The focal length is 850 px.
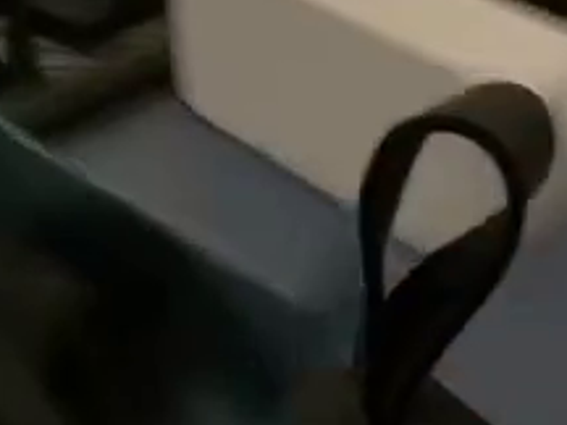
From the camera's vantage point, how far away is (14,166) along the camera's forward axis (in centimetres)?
27.6

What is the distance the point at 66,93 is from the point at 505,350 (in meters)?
0.216

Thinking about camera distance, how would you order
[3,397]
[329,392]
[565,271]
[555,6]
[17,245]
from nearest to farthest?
[329,392] → [3,397] → [17,245] → [565,271] → [555,6]

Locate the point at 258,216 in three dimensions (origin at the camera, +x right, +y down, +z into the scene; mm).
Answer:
(-10, 2, 346)

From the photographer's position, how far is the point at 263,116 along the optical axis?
36.8 centimetres

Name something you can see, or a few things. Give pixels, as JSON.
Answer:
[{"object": "black rubber band", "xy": [455, 198]}]

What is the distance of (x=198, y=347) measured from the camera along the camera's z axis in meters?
0.249

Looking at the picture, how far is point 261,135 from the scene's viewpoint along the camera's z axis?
0.374m

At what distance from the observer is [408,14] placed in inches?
17.32

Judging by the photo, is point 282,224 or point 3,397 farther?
point 282,224

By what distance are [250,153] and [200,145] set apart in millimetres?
23

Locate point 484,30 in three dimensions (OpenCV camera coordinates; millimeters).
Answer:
(98, -88, 416)

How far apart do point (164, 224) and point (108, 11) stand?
2.201 meters

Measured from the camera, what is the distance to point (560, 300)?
323mm

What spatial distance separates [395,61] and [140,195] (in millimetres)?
116

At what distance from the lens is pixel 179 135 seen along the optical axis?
38.9cm

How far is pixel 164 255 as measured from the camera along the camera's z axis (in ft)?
0.805

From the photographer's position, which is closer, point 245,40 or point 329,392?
point 329,392
